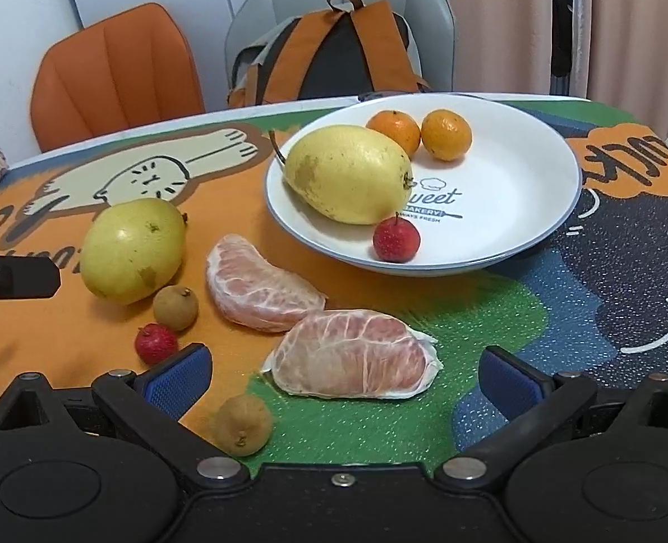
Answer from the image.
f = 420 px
Going straight from the pomelo segment near (354,362) to pixel (250,47) covers 29.0 in.
Seen from the camera, the pomelo segment near (354,362) lies at a depth of 7.3 in.
The range offset of pixel (39,221) beyond the plate near (528,169) is 4.6 in.
Between the plate near (528,169) and pixel (39,221), the distance is 19.0 in.
